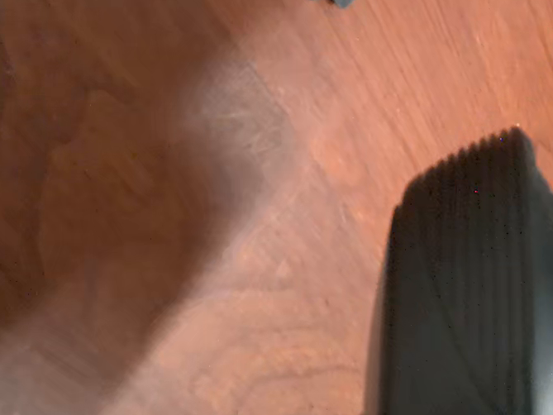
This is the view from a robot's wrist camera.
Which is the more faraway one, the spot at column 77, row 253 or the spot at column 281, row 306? spot at column 281, row 306
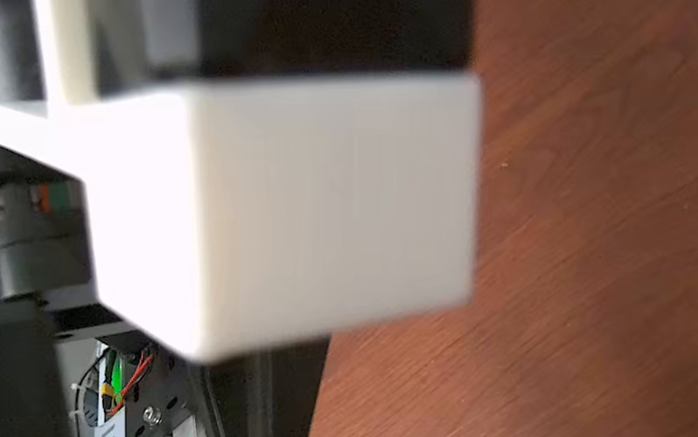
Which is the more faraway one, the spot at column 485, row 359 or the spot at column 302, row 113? spot at column 485, row 359
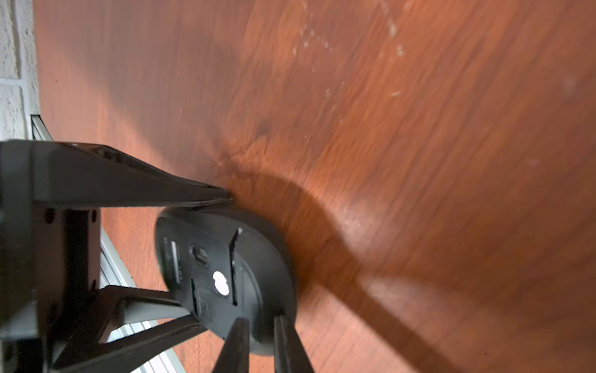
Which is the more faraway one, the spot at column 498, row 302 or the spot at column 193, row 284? spot at column 193, row 284
